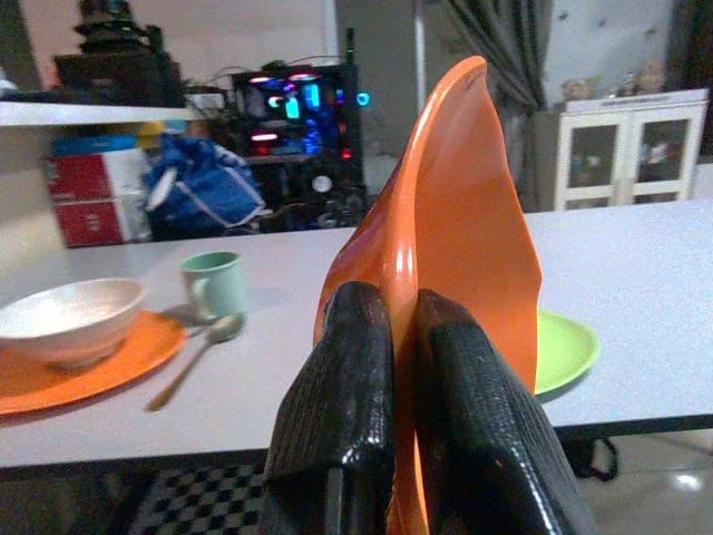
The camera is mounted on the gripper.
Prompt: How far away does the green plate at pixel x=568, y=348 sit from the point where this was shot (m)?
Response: It's about 0.452 meters away.

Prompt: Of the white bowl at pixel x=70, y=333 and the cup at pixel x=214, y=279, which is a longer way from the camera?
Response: I'd go with the cup.

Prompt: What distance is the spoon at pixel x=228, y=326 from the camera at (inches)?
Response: 22.2 inches or so.

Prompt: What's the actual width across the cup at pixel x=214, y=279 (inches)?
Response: It measures about 2.9 inches.

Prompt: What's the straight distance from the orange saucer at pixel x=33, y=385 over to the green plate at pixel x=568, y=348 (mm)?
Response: That's roughly 556 millimeters.

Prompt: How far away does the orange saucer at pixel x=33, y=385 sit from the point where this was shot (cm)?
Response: It's 48.3 centimeters away.

